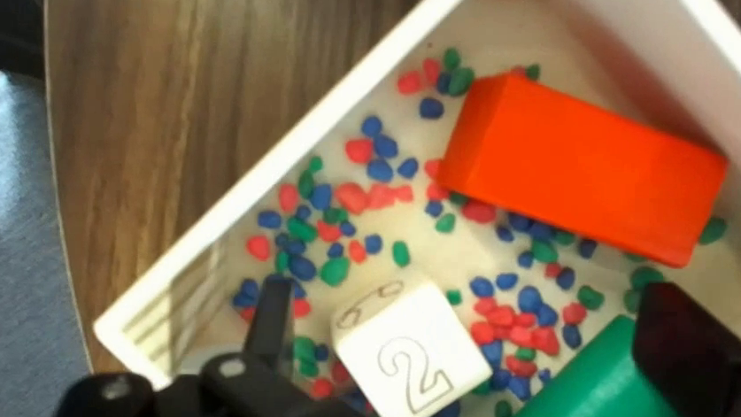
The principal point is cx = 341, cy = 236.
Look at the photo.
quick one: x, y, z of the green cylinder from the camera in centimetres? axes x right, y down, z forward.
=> (6.9, 4.7, 17.5)
